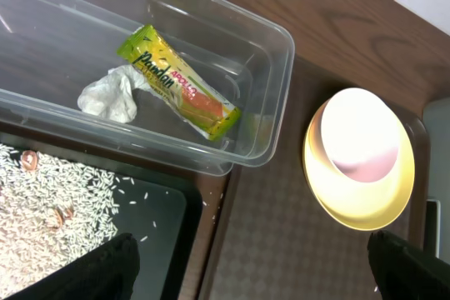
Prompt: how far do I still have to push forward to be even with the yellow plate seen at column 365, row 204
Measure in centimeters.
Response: 23.2 cm along the approach axis.

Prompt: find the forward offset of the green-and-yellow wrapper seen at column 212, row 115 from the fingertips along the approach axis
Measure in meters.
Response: 0.218 m more.

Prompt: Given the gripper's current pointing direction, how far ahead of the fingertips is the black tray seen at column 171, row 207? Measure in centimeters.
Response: The black tray seen at column 171, row 207: 16.0 cm.

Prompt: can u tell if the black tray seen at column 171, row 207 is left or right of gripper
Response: I'm going with left.

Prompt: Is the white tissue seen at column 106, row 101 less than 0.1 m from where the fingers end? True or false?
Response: false

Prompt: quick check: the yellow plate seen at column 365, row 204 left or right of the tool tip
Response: Right, judging by the image.

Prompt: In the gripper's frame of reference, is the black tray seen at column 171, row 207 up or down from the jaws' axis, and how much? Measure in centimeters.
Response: The gripper's vertical error to the black tray seen at column 171, row 207, expressed in its own frame, is 10.9 cm down.

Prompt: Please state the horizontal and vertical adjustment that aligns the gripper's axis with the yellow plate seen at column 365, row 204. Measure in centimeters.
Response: To line the gripper up with the yellow plate seen at column 365, row 204 in its own frame, it should move 15.6 cm to the right and 15.9 cm down.

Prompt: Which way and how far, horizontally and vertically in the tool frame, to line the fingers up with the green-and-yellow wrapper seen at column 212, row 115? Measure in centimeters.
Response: The gripper should go 4.5 cm to the left and 2.6 cm down.

